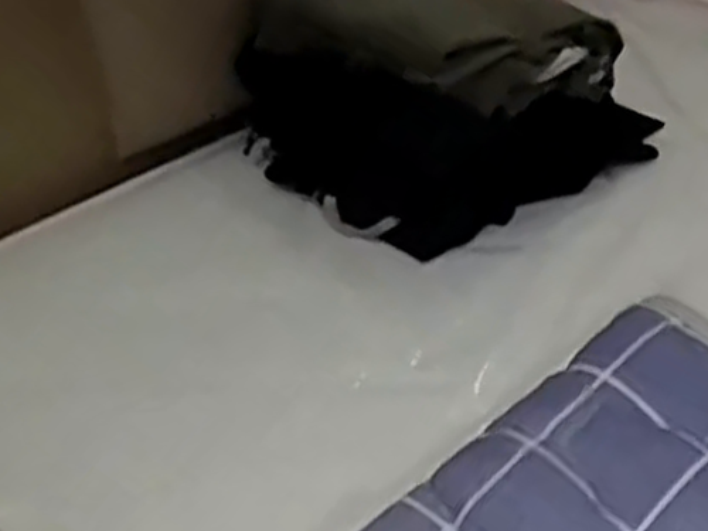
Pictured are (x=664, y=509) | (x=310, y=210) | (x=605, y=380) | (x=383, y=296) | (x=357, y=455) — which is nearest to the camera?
(x=664, y=509)

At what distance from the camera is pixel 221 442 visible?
32.23 inches

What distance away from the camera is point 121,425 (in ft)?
2.756

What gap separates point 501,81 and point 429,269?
0.189m

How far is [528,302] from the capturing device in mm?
965

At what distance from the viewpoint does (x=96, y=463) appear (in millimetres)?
818

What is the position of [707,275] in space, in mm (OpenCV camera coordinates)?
(336, 8, 968)

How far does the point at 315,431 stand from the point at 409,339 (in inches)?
5.59

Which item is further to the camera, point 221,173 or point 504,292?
point 221,173

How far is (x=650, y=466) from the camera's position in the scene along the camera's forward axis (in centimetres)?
67.1

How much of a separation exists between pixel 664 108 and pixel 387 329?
18.70 inches

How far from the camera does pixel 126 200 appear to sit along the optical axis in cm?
114.0

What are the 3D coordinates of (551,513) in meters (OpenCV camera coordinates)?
(0.125, 0.159, 0.655)

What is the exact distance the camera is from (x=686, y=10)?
1.429m

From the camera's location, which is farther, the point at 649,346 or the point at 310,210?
the point at 310,210

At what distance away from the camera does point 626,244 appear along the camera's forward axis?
1.023 meters

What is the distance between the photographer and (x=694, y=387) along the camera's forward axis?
2.349 feet

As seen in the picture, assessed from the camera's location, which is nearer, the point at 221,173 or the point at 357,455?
the point at 357,455

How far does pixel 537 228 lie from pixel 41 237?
492 mm

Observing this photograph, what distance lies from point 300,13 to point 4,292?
384mm

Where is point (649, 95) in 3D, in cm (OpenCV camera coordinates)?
(34.4, -20.0, 120.7)

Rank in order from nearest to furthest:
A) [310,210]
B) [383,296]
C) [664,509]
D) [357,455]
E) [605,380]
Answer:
[664,509], [605,380], [357,455], [383,296], [310,210]

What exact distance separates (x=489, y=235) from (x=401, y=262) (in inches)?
3.68
